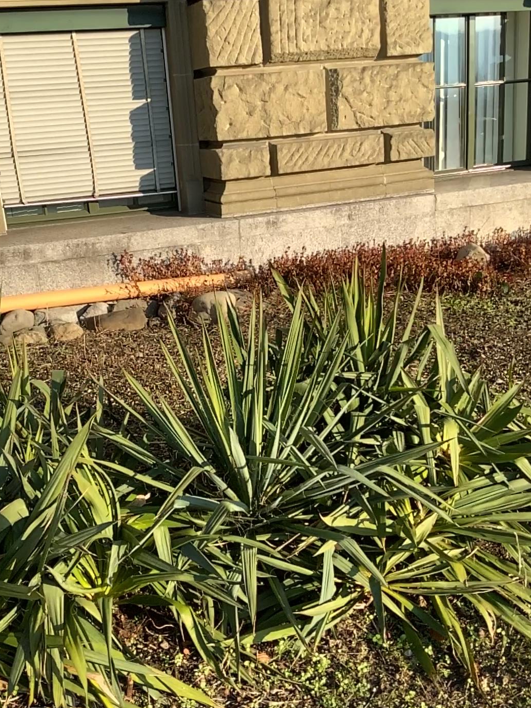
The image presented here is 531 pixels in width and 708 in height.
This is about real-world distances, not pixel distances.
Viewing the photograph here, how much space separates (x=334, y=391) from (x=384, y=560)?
544 mm

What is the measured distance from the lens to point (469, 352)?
4.31m

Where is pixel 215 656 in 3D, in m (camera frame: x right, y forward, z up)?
(-0.13, 2.14, -0.80)

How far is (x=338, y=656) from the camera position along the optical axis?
7.06 feet

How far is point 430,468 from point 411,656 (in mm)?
559

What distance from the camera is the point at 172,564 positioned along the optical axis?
2.19m

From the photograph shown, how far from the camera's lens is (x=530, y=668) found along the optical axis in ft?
6.97

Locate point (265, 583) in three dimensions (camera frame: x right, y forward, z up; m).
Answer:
(0.00, 2.40, -0.68)

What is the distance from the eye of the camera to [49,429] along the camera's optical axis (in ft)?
6.82

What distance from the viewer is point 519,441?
2.86 m

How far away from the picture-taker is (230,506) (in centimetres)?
226

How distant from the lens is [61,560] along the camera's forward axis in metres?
2.11

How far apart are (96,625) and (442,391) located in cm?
127

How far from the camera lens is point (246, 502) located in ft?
7.85

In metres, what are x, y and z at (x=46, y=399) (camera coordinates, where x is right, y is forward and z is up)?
(-0.57, 2.10, -0.12)
